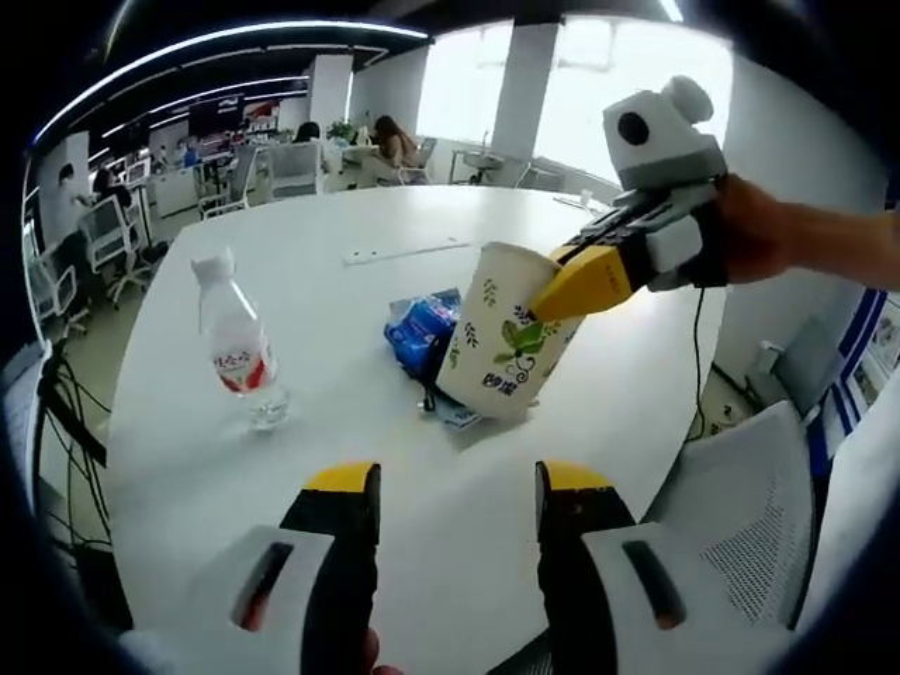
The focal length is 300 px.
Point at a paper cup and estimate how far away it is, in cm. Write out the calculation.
Pixel: (501, 357)
Opposite edges: (484, 416), (542, 256)
Apparent span = √((542 - 484)² + (416 - 256)²) = 170 px
Real span ≈ 8.2 cm
Depth = focal length × real span / apparent span = 300 × 8.2 / 170 = 14.5 cm
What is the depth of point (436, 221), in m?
0.755
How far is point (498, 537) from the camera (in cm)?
19.9
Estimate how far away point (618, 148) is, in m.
0.146
